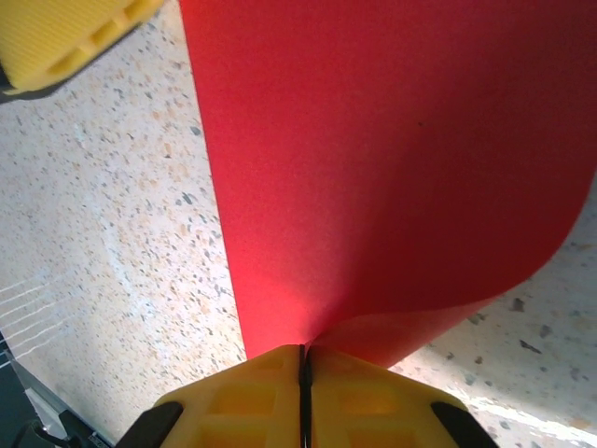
Q: From this vantage point, how far off is the paper at (391, 158) (cm)?
A: 7.8 cm
Q: From where this photo was taken, how far away is the point at (28, 91) (cm)?
A: 8.4 cm
Q: Range to the point at (384, 100) (cm)?
A: 7.4 cm
